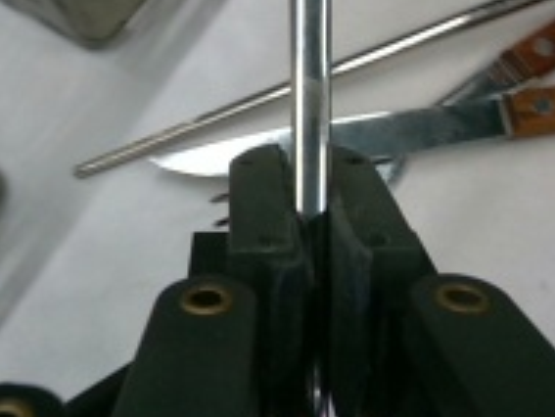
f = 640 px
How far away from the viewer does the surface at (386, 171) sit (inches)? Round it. ~8 inches
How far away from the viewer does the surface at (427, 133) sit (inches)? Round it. ~8 inches
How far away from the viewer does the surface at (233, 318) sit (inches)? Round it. ~3 inches
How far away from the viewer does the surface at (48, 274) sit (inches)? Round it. ~8 inches
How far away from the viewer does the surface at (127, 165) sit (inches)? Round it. ~8 inches
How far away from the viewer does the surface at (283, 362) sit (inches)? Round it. ~3 inches
